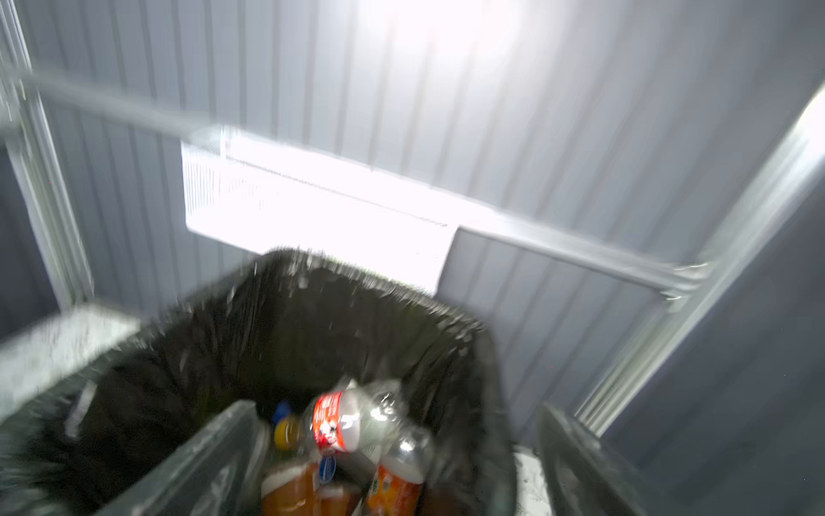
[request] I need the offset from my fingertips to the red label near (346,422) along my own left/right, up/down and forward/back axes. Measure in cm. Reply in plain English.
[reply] 5.4 cm to the left, 21.3 cm down and 14.5 cm forward, gripper frame.
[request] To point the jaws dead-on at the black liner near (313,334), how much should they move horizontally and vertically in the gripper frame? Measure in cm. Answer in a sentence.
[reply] The in-plane displacement from the gripper axis to the black liner near (313,334) amounts to 12.0 cm to the left and 20.4 cm down.
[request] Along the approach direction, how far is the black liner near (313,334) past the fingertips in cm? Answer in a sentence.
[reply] That'd be 26.7 cm.
